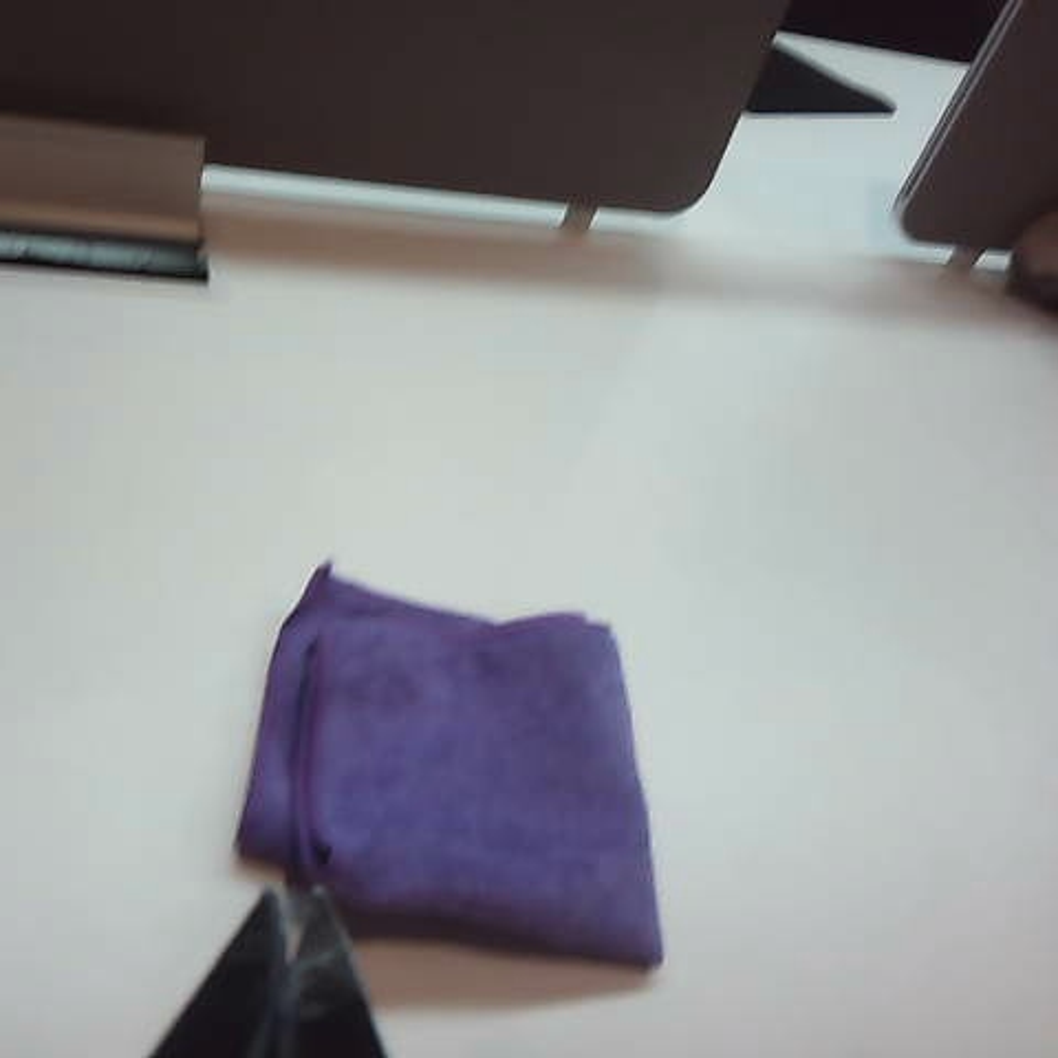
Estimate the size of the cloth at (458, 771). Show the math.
True size ≈ 15.6 cm
Edges: (258, 734), (647, 807)
Size in pixels = √((647 − 258)² + (807 − 734)²) = 396 px
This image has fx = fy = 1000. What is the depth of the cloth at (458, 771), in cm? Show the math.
Distance from the camera = focal length × true size ÷ size in pixels = 1000 × 15.6 ÷ 396 = 39.4 cm
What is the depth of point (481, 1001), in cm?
34.7
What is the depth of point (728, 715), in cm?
46.9
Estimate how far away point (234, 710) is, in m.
0.416
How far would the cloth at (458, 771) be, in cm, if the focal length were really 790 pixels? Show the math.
Distance from the camera = focal length × true size ÷ size in pixels = 790 × 15.6 ÷ 396 = 31.1 cm
